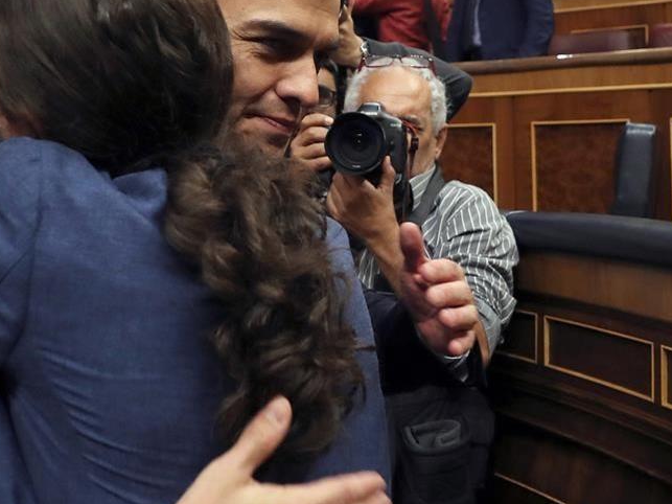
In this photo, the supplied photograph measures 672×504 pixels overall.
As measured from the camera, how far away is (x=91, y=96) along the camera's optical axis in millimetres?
566

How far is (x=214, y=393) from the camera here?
0.58 meters

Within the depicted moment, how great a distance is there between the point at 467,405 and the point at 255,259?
0.81 metres

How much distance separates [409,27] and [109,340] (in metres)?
2.85

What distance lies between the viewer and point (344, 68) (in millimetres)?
1776

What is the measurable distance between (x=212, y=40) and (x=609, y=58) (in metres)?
2.55

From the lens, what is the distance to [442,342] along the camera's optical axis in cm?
91

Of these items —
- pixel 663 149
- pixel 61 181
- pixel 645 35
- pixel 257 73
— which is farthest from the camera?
pixel 645 35

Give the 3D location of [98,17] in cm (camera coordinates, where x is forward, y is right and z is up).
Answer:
(55, -13, 13)

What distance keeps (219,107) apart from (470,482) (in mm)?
759

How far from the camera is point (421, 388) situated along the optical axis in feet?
3.97

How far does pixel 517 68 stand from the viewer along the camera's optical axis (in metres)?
3.16

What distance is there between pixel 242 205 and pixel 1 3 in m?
0.19

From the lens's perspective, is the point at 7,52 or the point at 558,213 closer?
the point at 7,52

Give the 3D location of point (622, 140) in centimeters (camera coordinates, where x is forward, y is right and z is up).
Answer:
(243, 66, 26)

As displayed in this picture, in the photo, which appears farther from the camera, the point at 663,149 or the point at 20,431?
the point at 663,149

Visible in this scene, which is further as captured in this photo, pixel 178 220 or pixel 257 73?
pixel 257 73

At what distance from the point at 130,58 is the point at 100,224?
0.32ft

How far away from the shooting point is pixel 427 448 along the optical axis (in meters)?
1.19

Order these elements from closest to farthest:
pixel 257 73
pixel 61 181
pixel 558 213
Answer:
1. pixel 61 181
2. pixel 257 73
3. pixel 558 213

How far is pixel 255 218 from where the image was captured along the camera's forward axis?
553 mm

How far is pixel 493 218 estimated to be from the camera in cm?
146

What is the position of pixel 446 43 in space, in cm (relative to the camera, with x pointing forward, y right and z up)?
(361, 39, 73)
